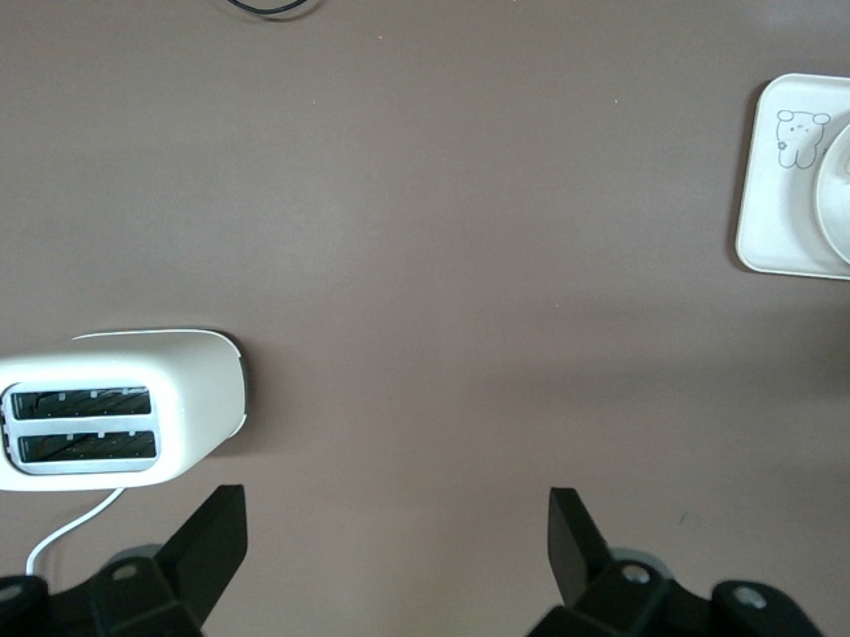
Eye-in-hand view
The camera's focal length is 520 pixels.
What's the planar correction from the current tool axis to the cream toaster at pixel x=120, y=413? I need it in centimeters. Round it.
Go 28 centimeters left and 5 centimeters down.
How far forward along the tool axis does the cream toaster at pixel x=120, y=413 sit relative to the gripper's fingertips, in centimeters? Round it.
I'd say 31 centimeters.
